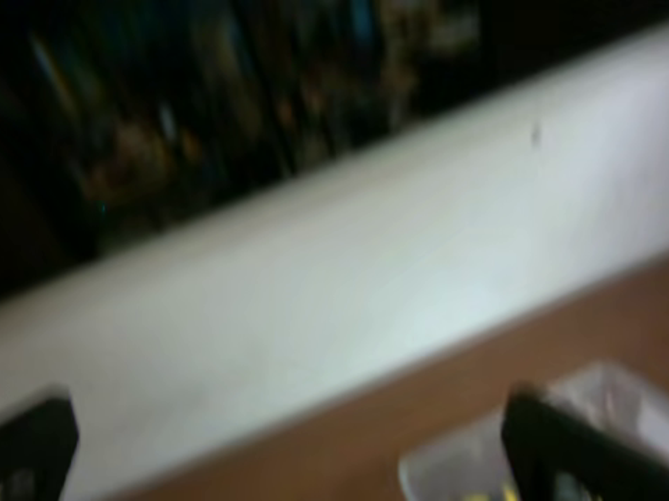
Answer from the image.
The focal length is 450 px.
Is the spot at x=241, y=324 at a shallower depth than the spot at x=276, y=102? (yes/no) no
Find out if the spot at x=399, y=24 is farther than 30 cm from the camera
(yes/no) yes
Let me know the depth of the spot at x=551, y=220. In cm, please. 81.8
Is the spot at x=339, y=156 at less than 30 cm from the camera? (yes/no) no
